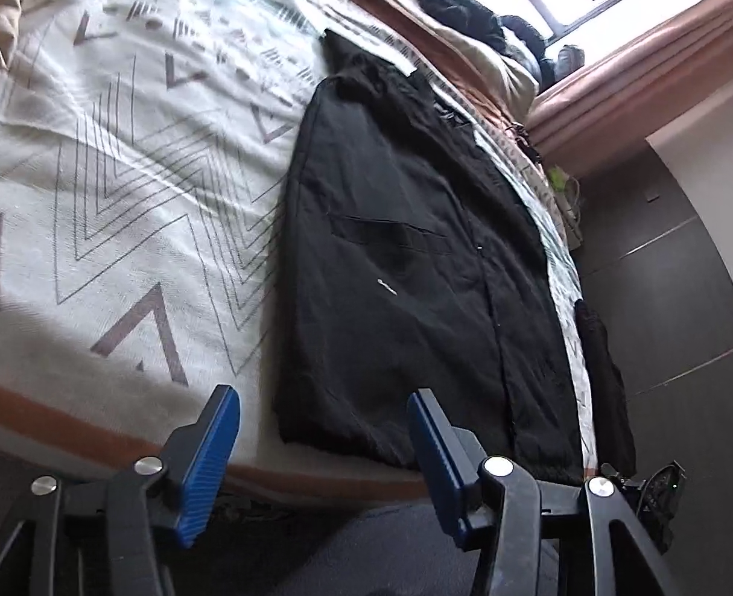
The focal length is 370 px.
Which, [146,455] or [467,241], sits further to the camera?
[467,241]

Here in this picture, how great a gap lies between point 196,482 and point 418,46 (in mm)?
1005

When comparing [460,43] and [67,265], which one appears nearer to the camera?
[67,265]

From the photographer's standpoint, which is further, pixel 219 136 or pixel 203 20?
pixel 203 20

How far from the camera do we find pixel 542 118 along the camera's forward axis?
1508 mm

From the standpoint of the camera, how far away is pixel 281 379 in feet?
0.494

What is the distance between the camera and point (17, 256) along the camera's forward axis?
0.300 ft

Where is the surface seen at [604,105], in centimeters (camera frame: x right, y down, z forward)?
(121.6, -93.2, 138.0)

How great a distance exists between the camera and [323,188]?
0.236 meters

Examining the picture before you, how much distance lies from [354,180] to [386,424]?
0.176 meters

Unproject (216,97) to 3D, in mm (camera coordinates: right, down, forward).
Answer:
(-101, -142, 218)

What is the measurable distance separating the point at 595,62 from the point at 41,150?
2080 mm

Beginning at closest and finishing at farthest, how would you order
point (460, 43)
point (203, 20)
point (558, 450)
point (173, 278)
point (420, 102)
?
point (173, 278), point (203, 20), point (558, 450), point (420, 102), point (460, 43)

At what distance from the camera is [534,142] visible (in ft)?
5.290

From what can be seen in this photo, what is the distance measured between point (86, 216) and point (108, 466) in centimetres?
10.3

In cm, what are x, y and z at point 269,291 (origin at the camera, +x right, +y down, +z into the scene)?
(-4.9, -0.4, 18.2)

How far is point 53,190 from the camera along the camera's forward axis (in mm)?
112

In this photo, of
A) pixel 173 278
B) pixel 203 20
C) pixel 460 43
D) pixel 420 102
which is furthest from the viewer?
pixel 460 43

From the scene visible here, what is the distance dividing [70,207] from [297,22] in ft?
1.487

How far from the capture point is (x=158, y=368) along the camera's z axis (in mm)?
121

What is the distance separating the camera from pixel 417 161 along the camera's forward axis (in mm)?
394

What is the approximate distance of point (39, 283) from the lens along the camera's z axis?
0.315ft

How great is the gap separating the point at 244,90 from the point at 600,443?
30.44 inches
